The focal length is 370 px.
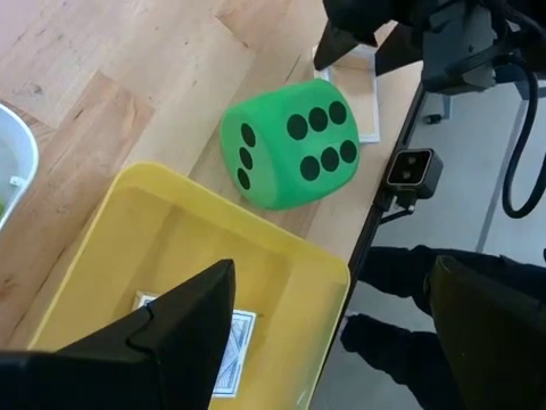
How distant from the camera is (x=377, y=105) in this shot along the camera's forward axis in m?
0.394

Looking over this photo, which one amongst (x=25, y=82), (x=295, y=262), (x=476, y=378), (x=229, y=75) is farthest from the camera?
(x=295, y=262)

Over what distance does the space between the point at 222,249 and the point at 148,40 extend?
0.538ft

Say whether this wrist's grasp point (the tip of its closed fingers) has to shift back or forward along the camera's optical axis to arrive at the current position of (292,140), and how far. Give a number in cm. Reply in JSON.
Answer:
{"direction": "forward", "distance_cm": 13.3}

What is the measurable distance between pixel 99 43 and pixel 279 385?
0.285 metres

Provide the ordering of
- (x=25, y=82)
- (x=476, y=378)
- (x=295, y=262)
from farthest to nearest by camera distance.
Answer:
(x=295, y=262), (x=25, y=82), (x=476, y=378)

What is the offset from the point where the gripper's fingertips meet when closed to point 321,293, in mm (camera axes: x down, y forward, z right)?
(54, 196, 23)

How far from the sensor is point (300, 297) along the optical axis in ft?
1.063

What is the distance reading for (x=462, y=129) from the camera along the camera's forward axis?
1.950 metres

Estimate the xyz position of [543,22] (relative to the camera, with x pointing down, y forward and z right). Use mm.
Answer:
(-104, 198, 153)

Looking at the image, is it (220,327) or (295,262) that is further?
(295,262)

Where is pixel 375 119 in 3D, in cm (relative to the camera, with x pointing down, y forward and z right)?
(-8.7, 36.8, 10.5)

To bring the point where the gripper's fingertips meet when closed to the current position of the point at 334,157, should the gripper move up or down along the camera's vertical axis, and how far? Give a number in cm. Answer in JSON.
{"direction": "up", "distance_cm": 5.4}

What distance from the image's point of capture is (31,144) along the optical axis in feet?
0.538

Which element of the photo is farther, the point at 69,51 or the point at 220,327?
the point at 69,51

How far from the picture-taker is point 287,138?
239 mm

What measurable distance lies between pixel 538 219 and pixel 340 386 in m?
1.881

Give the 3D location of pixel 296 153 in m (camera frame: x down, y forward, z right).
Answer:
(-0.034, 0.243, 0.016)

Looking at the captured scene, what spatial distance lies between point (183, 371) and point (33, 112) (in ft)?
0.743

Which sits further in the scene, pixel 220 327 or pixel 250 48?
pixel 250 48

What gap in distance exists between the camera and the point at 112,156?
258 mm

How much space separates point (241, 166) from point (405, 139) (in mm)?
229

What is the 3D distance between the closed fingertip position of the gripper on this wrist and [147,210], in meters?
0.191

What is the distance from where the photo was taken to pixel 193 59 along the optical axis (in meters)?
0.287

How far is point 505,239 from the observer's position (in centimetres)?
216.7

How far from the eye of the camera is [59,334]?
0.239 meters

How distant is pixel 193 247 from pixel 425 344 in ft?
2.454
